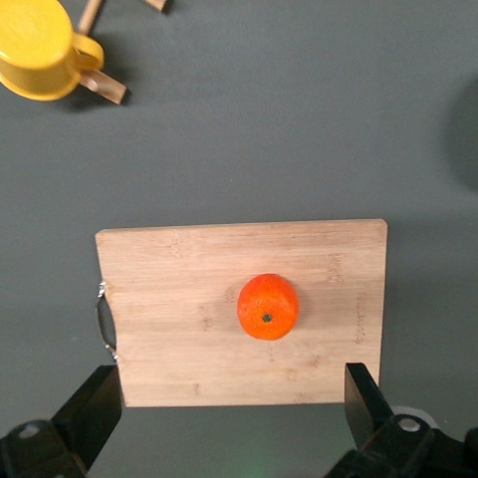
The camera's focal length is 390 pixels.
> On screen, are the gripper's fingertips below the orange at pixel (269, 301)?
Yes.
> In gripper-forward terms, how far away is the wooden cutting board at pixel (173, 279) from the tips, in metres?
Roughly 0.292 metres.
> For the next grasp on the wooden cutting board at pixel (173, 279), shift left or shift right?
Confirmed: left.
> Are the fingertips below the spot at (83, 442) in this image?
No.
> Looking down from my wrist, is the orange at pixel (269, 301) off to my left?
no
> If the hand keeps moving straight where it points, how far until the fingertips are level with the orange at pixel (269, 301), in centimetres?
Approx. 23.6 centimetres.
